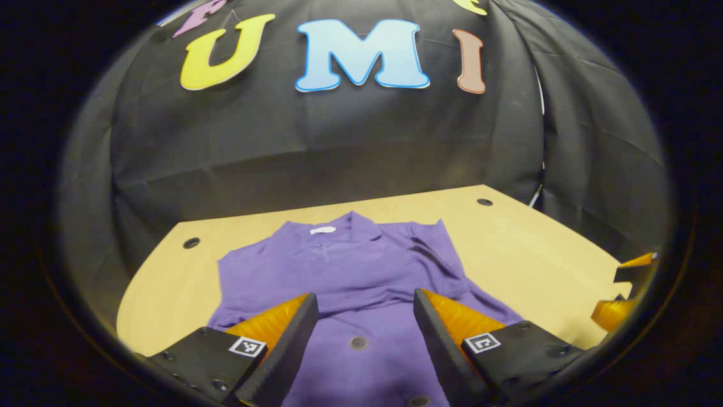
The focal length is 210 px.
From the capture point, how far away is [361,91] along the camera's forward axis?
1.656 feet

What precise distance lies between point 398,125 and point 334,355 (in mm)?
639

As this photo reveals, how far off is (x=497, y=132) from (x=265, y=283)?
92.2 cm

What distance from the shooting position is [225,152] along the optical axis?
515 millimetres

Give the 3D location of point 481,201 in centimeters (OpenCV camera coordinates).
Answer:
(40.3, -0.8, 60.2)

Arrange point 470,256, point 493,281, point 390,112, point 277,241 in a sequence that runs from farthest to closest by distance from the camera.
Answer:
point 390,112
point 277,241
point 470,256
point 493,281

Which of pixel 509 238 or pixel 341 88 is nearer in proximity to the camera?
pixel 509 238

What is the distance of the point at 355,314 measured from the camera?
0.240m

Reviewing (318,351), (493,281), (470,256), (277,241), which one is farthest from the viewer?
(277,241)

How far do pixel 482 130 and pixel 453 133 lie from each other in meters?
0.143

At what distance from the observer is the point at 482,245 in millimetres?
390

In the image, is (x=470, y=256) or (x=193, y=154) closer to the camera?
(x=470, y=256)

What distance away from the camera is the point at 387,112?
550mm

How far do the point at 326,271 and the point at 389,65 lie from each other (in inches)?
25.14

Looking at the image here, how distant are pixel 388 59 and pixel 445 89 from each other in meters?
0.215

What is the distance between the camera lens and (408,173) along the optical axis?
667mm

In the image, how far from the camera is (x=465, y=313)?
99mm

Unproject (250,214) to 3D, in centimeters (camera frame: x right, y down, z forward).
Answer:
(-38.2, 4.1, 62.9)

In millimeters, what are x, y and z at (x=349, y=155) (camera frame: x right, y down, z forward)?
(-35, -165, 600)

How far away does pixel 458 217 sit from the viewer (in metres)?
0.519

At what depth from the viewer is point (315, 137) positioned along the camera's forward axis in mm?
554

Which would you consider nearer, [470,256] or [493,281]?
[493,281]

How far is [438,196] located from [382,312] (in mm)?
520
